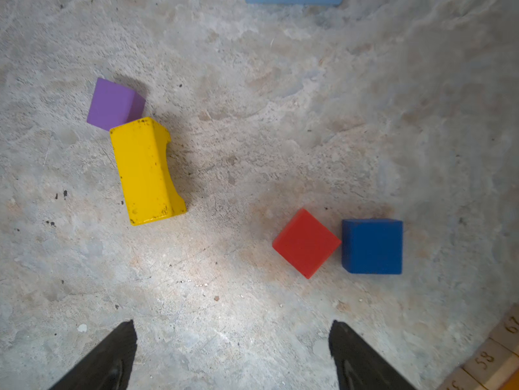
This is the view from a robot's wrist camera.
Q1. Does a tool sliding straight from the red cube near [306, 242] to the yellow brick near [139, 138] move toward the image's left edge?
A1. yes

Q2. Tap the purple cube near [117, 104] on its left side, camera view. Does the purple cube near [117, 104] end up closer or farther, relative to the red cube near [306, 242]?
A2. closer

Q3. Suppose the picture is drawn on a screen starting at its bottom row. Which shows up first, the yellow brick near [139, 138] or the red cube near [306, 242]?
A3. the red cube

